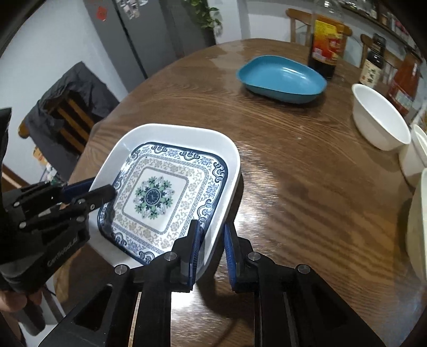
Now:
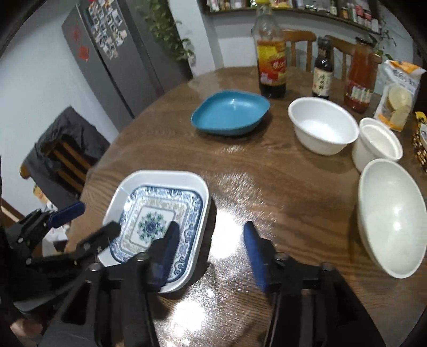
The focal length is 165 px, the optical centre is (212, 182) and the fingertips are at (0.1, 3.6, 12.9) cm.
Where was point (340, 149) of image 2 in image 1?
[394, 147]
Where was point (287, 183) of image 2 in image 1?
[349, 169]
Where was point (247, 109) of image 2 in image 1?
[302, 78]
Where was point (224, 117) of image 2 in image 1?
[276, 80]
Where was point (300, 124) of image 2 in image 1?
[366, 108]
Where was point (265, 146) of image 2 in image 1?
[322, 124]
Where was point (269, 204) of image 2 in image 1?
[333, 189]
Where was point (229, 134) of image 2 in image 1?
[284, 99]
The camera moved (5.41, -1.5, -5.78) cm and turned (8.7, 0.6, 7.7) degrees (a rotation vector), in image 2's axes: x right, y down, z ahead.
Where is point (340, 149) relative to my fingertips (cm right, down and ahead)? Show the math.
In image 1: (394, 147)
Lens distortion: too large to triangulate
Estimated depth ~ 17.5 cm
Right of the camera ~ 18.0 cm
Down from the camera ~ -4.7 cm
Offset = (right, down, depth) - fingertips = (18.0, -4.7, 17.5) - (0.1, 3.6, 12.9) = (17.9, -8.3, 4.6) cm
Between the fingers? no
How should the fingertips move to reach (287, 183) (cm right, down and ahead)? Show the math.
In image 1: (349, 169)
Lens distortion: too large to triangulate
Estimated depth ~ 19.8 cm
Right of the camera ~ 9.7 cm
Down from the camera ~ 0.1 cm
Offset = (right, down, depth) - fingertips = (9.7, 0.1, 19.8) - (0.1, 3.6, 12.9) = (9.6, -3.5, 6.9) cm
Between the fingers? no
